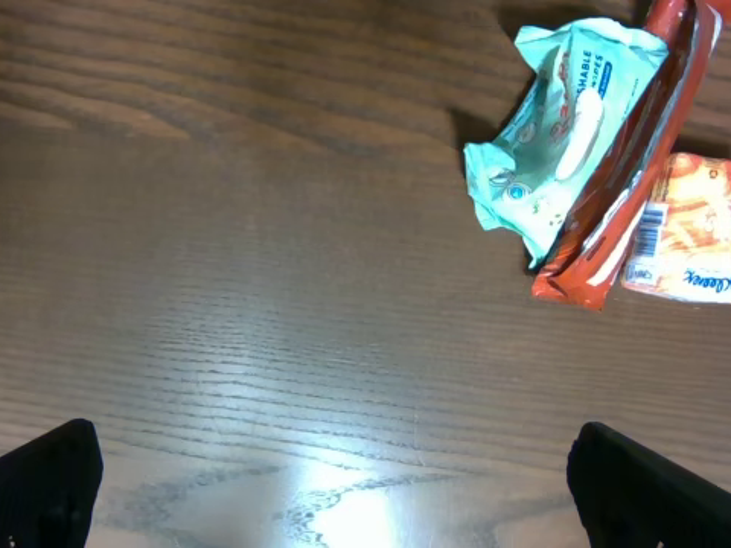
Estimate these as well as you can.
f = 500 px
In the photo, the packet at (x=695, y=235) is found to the right of the gripper.
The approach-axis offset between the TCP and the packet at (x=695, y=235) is 16.5 cm.
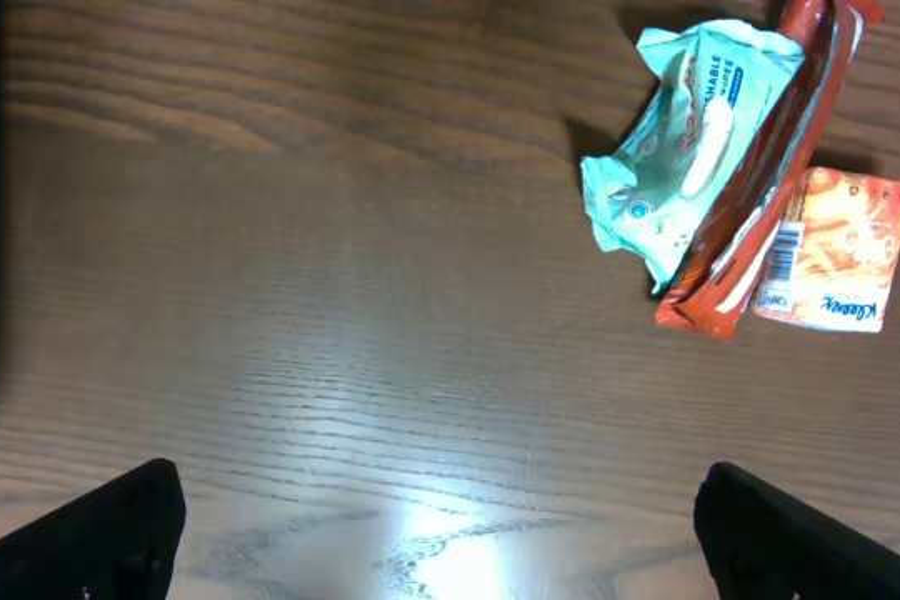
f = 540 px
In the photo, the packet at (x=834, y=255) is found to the right of the gripper.
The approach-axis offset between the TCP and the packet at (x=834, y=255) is 16.5 cm.
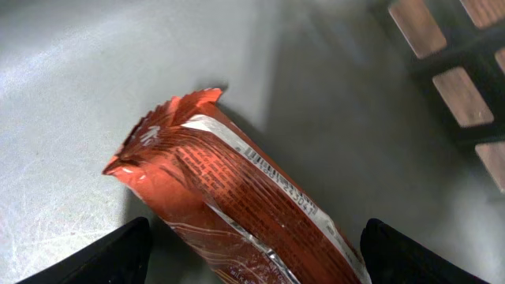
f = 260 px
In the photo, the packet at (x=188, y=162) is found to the left of the gripper.
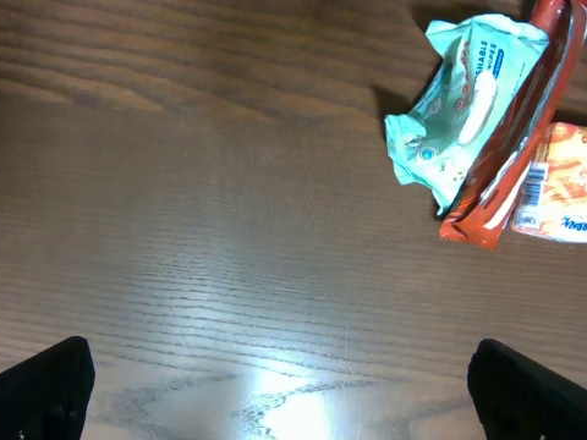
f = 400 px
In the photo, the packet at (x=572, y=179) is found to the right of the gripper.
